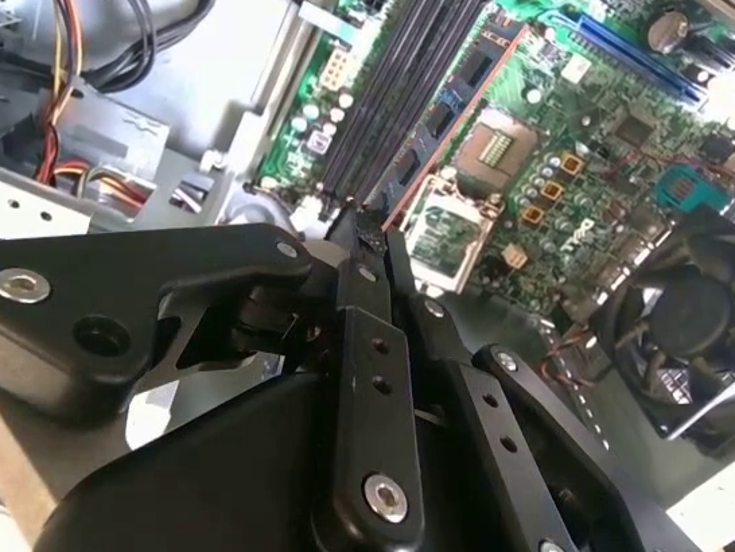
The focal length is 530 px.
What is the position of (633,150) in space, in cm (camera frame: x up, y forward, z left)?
(7.5, 32.2, -15.9)

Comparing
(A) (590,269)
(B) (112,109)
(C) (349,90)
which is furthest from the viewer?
(A) (590,269)

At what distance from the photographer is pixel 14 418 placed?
0.063 meters

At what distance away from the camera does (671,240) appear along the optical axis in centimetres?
29.7

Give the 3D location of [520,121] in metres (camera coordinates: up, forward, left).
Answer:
(0.088, 0.307, -0.087)

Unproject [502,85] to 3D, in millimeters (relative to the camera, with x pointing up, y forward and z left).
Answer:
(106, 297, -75)

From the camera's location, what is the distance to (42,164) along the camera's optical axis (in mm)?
231

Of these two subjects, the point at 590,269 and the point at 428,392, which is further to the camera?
the point at 590,269

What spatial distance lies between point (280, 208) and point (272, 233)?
0.746ft

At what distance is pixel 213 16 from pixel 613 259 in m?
0.292

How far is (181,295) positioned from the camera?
0.087 metres

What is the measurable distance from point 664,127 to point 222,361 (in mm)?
312

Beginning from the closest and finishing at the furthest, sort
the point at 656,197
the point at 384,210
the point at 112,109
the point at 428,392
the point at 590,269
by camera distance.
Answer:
the point at 428,392, the point at 384,210, the point at 112,109, the point at 656,197, the point at 590,269

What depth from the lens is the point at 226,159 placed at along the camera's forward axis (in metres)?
0.314

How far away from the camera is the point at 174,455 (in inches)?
2.49

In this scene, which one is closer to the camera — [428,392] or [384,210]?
[428,392]

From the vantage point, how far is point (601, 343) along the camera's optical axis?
1.028ft

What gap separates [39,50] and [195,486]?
0.304 m

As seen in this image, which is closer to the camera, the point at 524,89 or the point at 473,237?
the point at 524,89

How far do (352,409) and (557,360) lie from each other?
0.305m

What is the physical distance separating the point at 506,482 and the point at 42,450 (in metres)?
0.060

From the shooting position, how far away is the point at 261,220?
0.347m

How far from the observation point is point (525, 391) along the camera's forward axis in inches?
4.27
